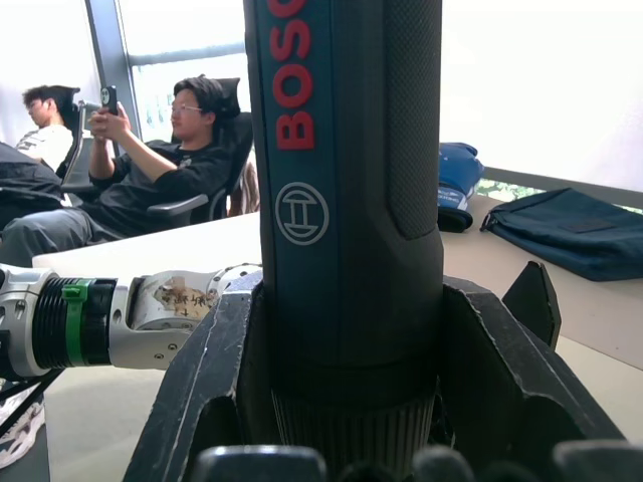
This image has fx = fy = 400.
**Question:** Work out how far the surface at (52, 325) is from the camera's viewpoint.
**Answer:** 23.1 cm

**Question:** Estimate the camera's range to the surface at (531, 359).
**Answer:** 6.1 cm

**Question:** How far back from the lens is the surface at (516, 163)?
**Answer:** 89.0 cm

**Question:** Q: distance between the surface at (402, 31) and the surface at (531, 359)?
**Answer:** 5.5 cm

